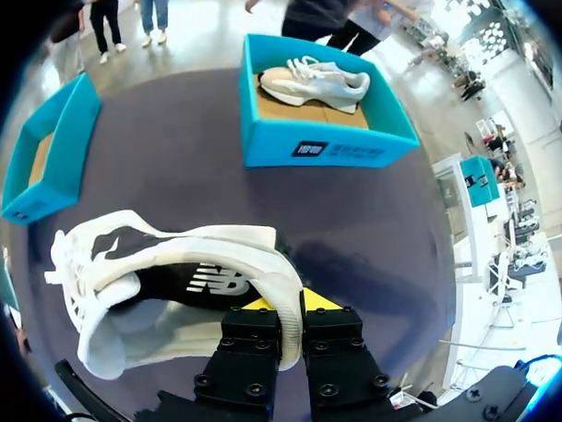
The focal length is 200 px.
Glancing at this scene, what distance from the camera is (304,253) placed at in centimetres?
36.0

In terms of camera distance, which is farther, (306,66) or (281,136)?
(306,66)

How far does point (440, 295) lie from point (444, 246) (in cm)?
17.6

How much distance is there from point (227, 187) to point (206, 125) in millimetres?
157

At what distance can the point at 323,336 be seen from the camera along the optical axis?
2.75 inches

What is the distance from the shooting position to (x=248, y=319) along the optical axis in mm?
77

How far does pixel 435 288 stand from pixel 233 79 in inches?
33.72

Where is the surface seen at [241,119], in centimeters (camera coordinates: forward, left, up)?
(38.5, 8.8, 19.9)

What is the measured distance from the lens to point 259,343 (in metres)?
0.070

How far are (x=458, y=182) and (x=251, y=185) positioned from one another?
1191mm

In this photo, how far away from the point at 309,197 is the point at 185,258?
0.327 meters

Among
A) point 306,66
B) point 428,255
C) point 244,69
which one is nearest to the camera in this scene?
point 244,69

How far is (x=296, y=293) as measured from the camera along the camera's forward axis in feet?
0.322

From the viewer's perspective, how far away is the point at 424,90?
2659mm

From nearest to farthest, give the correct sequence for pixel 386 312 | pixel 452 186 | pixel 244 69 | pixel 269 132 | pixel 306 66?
pixel 269 132
pixel 244 69
pixel 306 66
pixel 386 312
pixel 452 186

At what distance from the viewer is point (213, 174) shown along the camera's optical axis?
35.1cm

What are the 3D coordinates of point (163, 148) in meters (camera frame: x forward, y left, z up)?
(0.336, 0.245, 0.131)

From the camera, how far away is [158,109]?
350 mm

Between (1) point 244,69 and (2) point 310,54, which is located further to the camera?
(2) point 310,54

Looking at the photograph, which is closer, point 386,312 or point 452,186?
point 386,312

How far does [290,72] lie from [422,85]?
446.1 cm

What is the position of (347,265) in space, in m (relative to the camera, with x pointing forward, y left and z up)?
(0.377, -0.138, -0.113)

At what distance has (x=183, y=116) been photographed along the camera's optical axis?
362 mm
